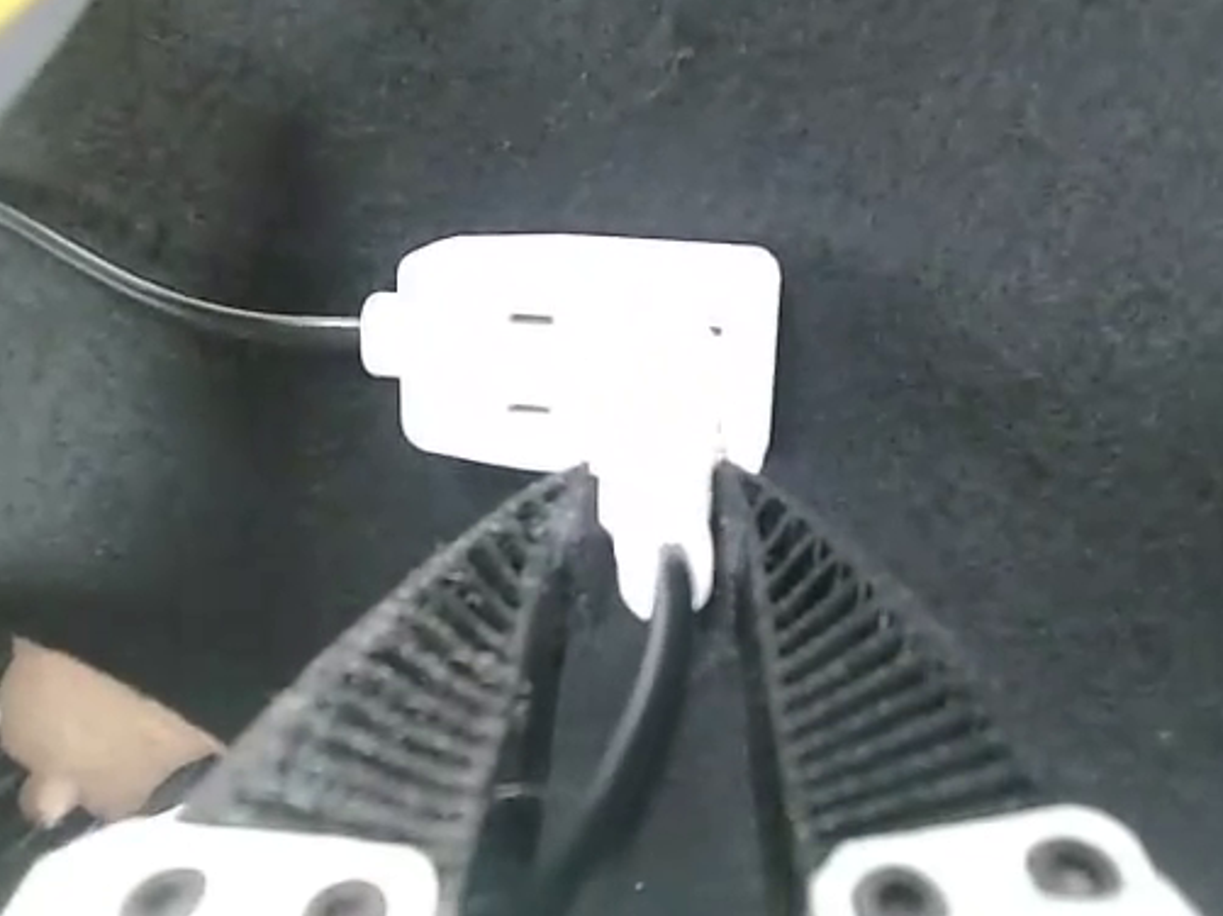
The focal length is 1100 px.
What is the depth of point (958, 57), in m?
0.138
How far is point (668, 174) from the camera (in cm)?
14.6
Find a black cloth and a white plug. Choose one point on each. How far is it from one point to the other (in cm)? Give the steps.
Black cloth: at (1097, 96), depth ≈ 13.7 cm
White plug: at (544, 352), depth ≈ 14.8 cm
Gap in the image plane ≈ 7.7 cm
Depth gap = 14.8 − 13.7 = 1.1 cm
Straight-line distance = √(gap in the image plane² + depth gap²) = √(7.7² + 1.1²) = 7.8 cm
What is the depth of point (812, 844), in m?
0.081
